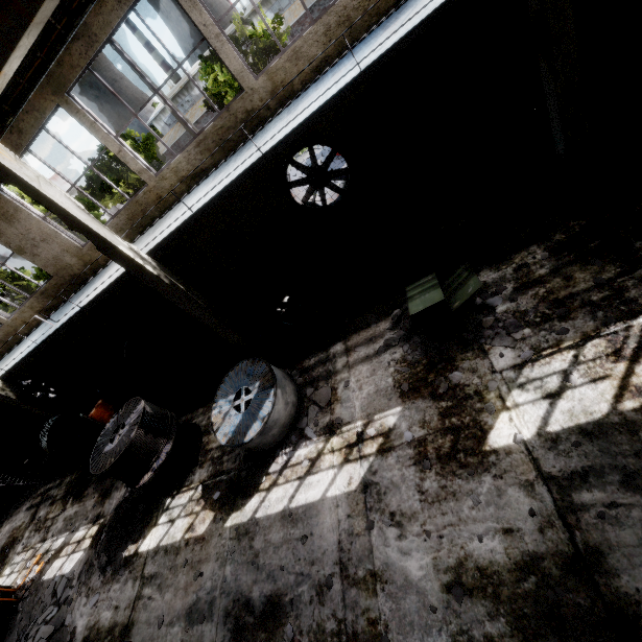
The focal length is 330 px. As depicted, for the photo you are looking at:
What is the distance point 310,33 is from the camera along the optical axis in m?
7.90

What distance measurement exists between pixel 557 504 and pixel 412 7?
30.4 feet

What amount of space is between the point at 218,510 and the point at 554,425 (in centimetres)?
705

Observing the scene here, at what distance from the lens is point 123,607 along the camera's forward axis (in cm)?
782

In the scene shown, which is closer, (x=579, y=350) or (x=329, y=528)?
(x=579, y=350)

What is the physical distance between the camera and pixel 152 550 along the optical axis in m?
8.30

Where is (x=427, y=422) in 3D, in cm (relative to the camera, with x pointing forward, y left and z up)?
(592, -190, -180)

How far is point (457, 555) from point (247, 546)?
4.16 metres

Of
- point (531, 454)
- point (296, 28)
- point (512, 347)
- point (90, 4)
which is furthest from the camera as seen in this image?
point (296, 28)

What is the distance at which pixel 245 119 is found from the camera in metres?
9.11

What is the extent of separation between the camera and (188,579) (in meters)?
7.14

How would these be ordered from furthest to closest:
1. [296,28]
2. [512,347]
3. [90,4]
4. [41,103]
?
[296,28]
[41,103]
[90,4]
[512,347]

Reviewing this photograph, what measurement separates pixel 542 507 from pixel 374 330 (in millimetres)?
4596

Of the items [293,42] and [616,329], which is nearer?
[616,329]

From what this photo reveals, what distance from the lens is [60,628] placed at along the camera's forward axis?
28.6ft

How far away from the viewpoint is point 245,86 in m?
8.58

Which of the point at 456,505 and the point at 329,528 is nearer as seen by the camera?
the point at 456,505

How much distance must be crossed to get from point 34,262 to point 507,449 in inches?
604

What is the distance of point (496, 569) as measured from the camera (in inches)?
168

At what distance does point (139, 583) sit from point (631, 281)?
11.7 m

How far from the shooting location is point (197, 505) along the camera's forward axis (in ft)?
27.1

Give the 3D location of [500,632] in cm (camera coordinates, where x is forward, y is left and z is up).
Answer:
(393, -212, -367)

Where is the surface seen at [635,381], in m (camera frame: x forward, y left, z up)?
(4.48, -4.27, -0.82)
